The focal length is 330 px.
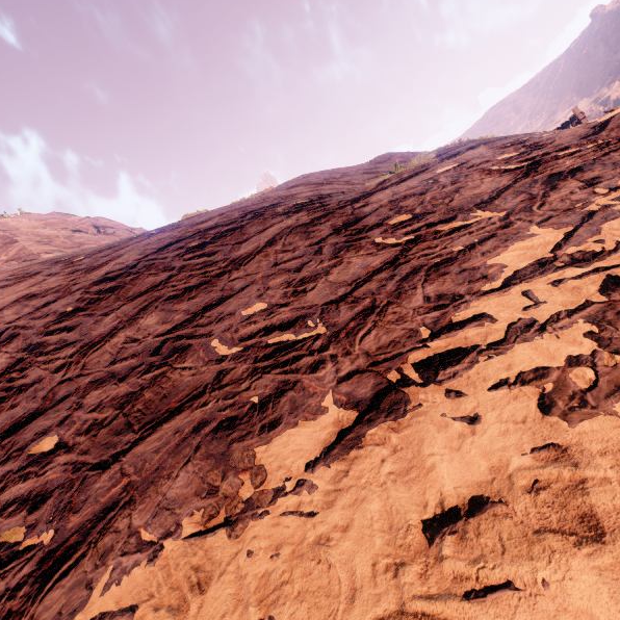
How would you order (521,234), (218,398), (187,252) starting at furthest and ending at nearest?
(187,252)
(521,234)
(218,398)

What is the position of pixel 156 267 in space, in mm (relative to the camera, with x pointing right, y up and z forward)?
(-3508, 972, 7523)

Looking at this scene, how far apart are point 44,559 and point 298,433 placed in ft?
7.30

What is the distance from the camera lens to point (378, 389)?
2.62 meters

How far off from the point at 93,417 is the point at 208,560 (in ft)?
9.70

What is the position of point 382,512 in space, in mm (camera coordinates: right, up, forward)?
(372, -1043, 1747)

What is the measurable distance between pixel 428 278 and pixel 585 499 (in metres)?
2.72

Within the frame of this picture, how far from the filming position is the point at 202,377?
3936mm

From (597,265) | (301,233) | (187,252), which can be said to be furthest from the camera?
(187,252)

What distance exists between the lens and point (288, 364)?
3460 mm

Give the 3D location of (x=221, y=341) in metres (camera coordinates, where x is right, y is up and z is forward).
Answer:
(-1.19, -0.42, 4.43)

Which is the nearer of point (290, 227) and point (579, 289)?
point (579, 289)

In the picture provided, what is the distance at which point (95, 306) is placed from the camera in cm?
684

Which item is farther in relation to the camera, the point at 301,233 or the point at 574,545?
the point at 301,233

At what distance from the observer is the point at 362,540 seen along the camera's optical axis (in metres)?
1.65

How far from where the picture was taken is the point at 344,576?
60.3 inches

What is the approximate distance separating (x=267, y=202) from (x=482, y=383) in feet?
29.6

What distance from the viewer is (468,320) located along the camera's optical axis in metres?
2.85

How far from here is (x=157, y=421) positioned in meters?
3.55

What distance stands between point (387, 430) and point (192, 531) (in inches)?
56.5

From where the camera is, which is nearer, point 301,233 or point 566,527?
point 566,527

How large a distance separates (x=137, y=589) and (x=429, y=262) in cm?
399

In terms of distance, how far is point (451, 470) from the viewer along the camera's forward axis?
5.74 feet
